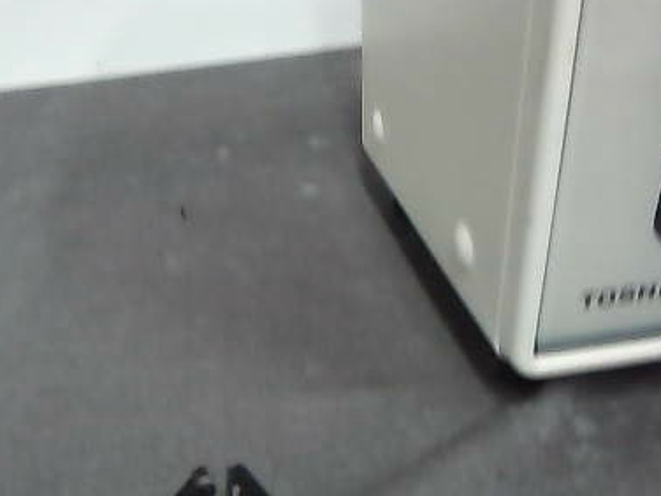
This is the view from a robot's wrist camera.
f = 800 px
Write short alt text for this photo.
Corner of a pale boxy appliance on a dark grey surface

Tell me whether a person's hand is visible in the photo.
No, there isn't one.

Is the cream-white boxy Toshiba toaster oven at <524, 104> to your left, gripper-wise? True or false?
False

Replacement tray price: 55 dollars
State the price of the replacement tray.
55 dollars

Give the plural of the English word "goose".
Geese

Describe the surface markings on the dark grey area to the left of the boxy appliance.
It is mostly plain with a few faint pale spots and one small dark mark.

